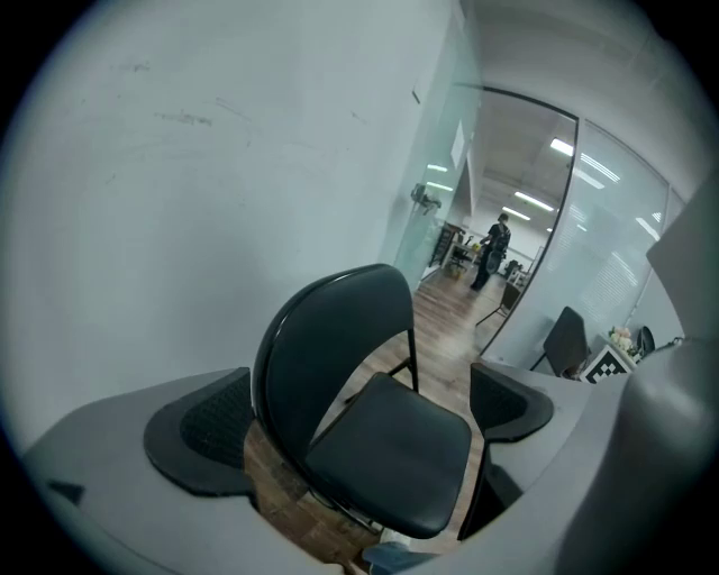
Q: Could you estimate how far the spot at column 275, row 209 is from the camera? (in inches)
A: 13.7 inches or so.
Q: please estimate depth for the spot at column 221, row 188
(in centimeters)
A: Somewhere near 23.3 centimeters.
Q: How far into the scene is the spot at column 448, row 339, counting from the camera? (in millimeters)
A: 1575 millimeters, roughly.
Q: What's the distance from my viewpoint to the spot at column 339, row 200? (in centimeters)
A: 48.8 centimeters from the camera.
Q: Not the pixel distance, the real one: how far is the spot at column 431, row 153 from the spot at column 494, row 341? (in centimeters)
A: 161.2 centimeters
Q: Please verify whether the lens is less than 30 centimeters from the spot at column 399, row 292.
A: No
